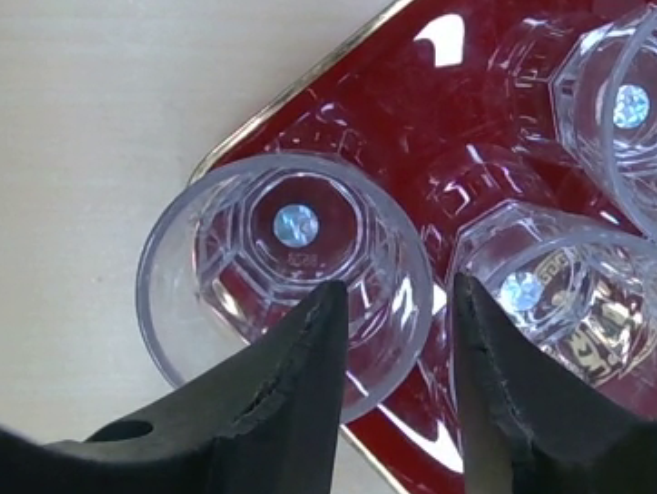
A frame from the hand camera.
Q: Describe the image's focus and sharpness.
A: Slightly soft and a bit blurry
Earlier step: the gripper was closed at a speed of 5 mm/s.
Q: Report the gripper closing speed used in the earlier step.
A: 5 mm/s
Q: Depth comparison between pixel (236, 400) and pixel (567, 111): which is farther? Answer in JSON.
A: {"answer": "pixel (567, 111)"}
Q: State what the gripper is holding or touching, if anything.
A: The open gripper fingers straddle the rim of a clear cup, but it isn't clear that they are touching it.
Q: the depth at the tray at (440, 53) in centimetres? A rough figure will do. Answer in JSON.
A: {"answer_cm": 21}
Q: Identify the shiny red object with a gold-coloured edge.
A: It is a tray.
